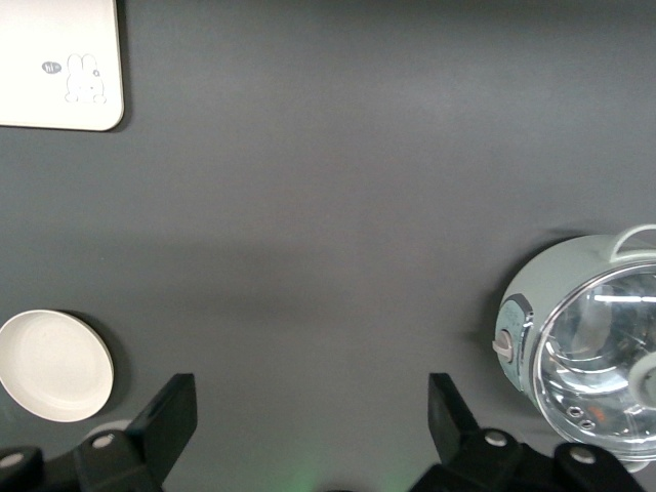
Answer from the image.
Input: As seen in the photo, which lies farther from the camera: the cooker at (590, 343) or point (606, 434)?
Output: cooker at (590, 343)
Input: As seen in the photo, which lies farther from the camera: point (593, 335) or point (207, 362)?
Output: point (207, 362)
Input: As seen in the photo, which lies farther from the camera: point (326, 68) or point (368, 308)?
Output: point (368, 308)
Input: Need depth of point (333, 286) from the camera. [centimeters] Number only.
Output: 58.1
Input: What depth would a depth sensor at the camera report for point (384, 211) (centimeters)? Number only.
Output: 54.7
